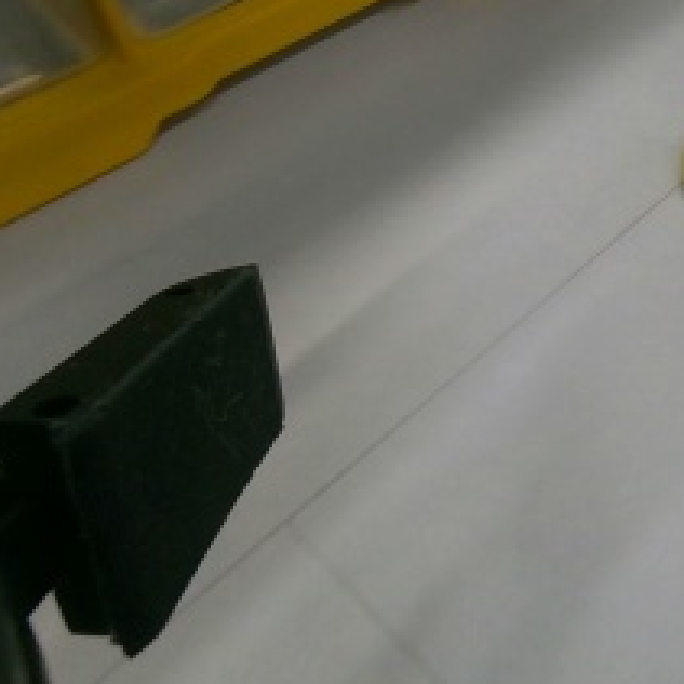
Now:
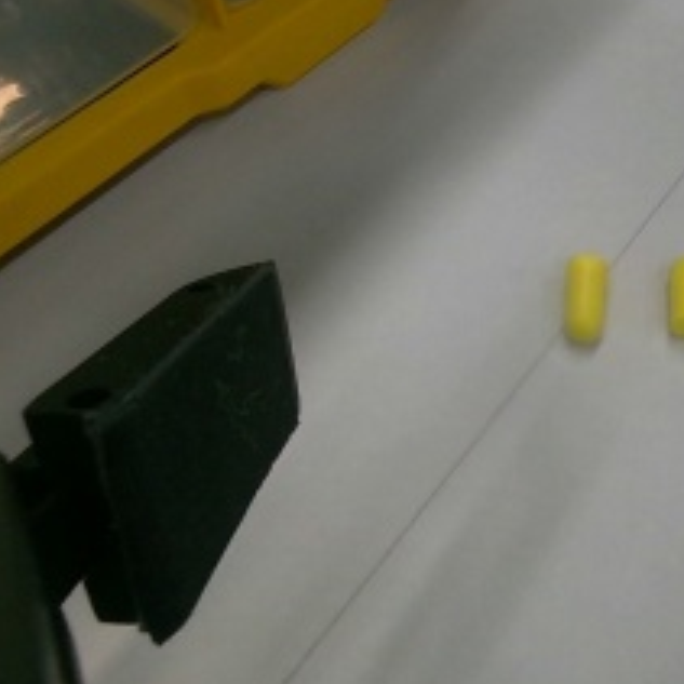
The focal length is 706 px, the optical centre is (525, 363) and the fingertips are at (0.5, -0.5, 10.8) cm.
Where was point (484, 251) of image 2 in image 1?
[618, 120]
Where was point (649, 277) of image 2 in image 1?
out of view
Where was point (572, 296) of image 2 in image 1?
out of view
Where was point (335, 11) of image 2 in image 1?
out of view
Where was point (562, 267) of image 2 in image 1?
out of view
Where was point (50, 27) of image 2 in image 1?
out of view
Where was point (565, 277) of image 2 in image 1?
out of view
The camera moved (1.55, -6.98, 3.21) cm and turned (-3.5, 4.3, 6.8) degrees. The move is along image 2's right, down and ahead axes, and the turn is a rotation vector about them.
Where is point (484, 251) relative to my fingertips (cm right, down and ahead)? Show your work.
In image 1: (618, 120)
Lens distortion: small
Corrected for the turn = (618, 120) rotated by (3.5, -4.3, -6.8) degrees = (534, 66)
Disparity in y = 66 - 251 = -185 px
Pixels from centre = 66 - 363 = -297 px
Depth = (focal length × move down - pixels from centre × move ahead) / disparity = (706 × (-6.98) - (-297) × 3.21) / (-185) = (-4927.88 - (-953.37)) / (-185) = -3974.51 / (-185) = 21.5 cm
Right of the camera = (x - centre x) × depth / focal length = (484 - 525) × 21.5 / 706 = -1.2 cm
Down from the camera = (y - centre y) × depth / focal length = (251 - 363) × 21.5 / 706 = -3.4 cm
Offset = (right, down, depth) - fingertips = (-1.2, -3.4, 21.5) - (0.5, -0.5, 10.8) = (-1.7, -2.9, 10.7) cm
Would the fingertips close on that exact spot? no
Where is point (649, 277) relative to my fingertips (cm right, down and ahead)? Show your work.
In image 1: out of view, so can't triangulate
Depth by eye ≈ 21.5 cm
Right of the camera = (x - centre x) × depth / focal length = (649 - 525) × 21.5 / 706 = 3.8 cm
Down from the camera = (y - centre y) × depth / focal length = (277 - 363) × 21.5 / 706 = -2.6 cm
Offset = (right, down, depth) - fingertips = (3.8, -2.6, 21.5) - (0.5, -0.5, 10.8) = (3.3, -2.1, 10.7) cm
Would the fingertips close on that exact spot? no
